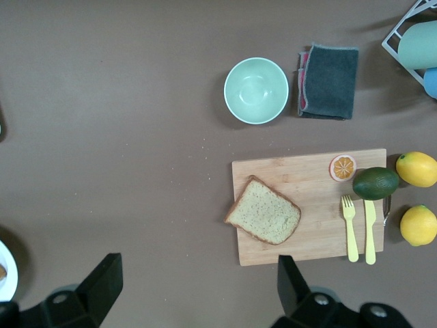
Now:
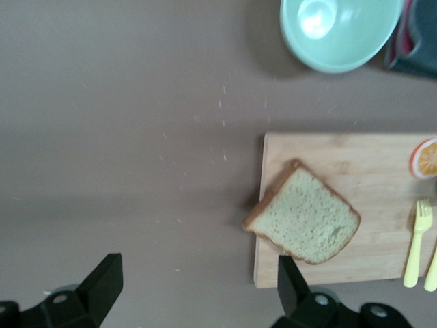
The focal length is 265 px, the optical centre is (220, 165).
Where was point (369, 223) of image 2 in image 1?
[311, 214]
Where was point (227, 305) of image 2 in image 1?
[224, 281]
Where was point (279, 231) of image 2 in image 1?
[247, 222]
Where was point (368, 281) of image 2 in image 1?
[324, 259]
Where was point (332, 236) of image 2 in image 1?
[284, 224]
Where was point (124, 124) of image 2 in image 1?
[149, 163]
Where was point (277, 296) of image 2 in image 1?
[258, 273]
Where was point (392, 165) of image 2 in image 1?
[317, 174]
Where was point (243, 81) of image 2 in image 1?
[214, 133]
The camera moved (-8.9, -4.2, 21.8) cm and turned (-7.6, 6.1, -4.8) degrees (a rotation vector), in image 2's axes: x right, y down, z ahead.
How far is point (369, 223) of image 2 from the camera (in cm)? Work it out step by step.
Same point in image 1: (311, 214)
Lens distortion: small
Without the rotation = (311, 214) rotated by (7.6, -6.1, 4.8) degrees = (276, 183)
Parallax in x = 276 - 369 = -93 px
Pixels from centre = 276 - 220 = 56 px
Depth = (focal length × move right - pixels from centre × move ahead) / parallax = (265 × (-8.9) - 56 × 21.8) / (-93) = (-2358.5 - 1220.8) / (-93) = -3579.3 / (-93) = 38.5 cm
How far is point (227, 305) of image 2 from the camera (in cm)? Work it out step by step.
Same point in image 1: (224, 281)
Lens distortion: small
Without the rotation = (224, 281) rotated by (7.6, -6.1, 4.8) degrees = (188, 241)
Parallax in y = 241 - 305 = -64 px
Pixels from centre = 241 - 165 = 76 px
Depth = (focal length × move down - pixels from centre × move ahead) / parallax = (265 × (-4.2) - 76 × 21.8) / (-64) = (-1113 - 1656.8) / (-64) = -2769.8 / (-64) = 43.3 cm
